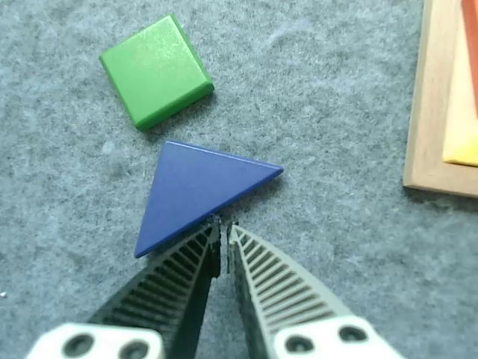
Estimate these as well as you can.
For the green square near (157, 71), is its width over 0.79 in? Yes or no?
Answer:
yes
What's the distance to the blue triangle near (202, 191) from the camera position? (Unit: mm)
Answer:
It's about 127 mm away.
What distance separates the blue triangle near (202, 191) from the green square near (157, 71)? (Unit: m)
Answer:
Around 0.051 m.
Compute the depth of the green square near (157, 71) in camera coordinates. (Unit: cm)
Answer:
I'd say 13.4 cm.
